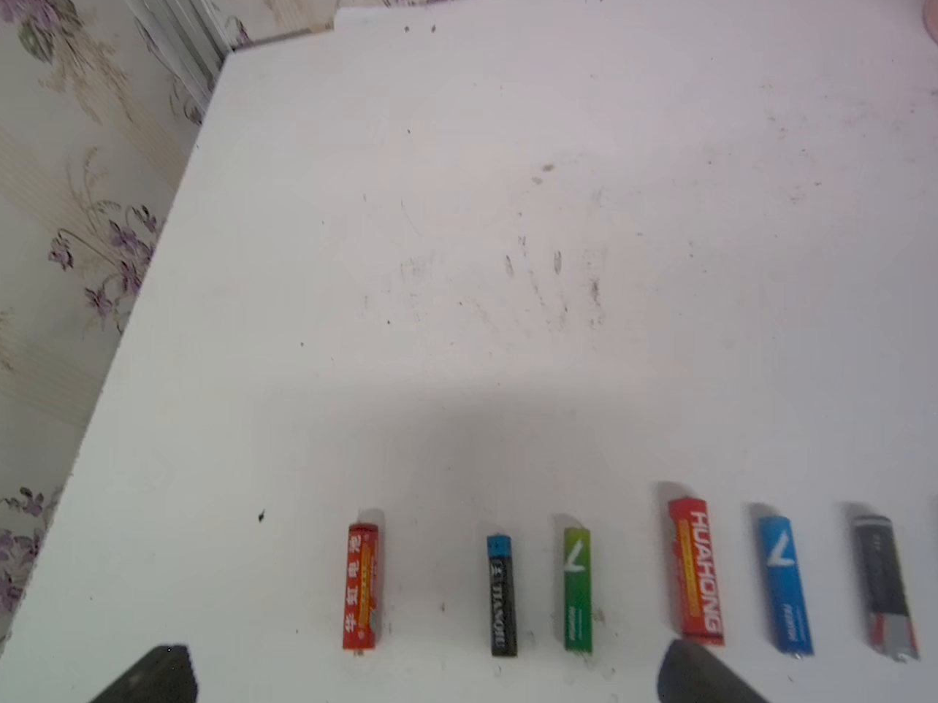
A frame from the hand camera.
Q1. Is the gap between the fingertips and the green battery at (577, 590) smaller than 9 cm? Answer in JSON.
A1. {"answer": false}

